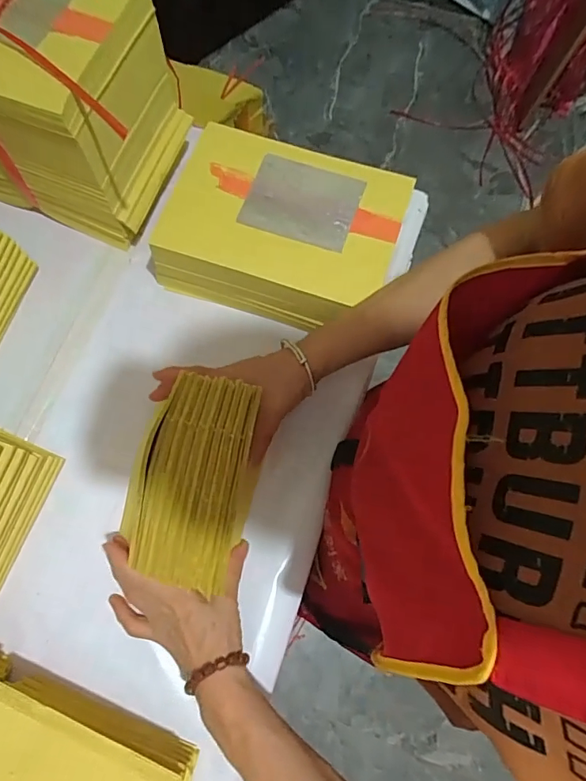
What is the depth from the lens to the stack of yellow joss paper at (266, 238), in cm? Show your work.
Edges: (160, 214), (391, 278)
Actual size parallel to the image plane: about 25.0 cm
Size in the image = sqrt((391 - 160)^2 + (278 - 214)^2) = 240 px
Focal length: about 470 px
Distance from the camera = focal length * actual size / size in the image = 470 * 25.0 / 240 = 49.0 cm
